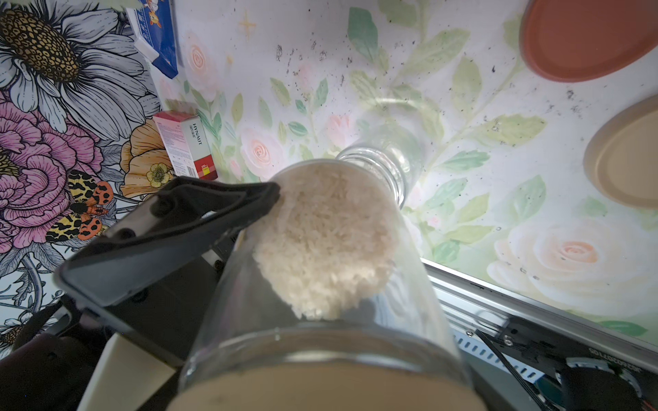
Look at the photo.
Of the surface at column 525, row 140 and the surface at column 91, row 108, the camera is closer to the surface at column 525, row 140.
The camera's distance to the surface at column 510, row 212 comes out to 26.3 cm.
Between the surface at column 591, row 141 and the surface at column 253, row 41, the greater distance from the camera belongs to the surface at column 253, row 41.
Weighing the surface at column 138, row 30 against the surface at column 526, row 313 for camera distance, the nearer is the surface at column 526, row 313.
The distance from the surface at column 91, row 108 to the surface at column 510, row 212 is 74.6 cm.
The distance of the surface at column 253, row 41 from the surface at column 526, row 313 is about 51.0 cm.
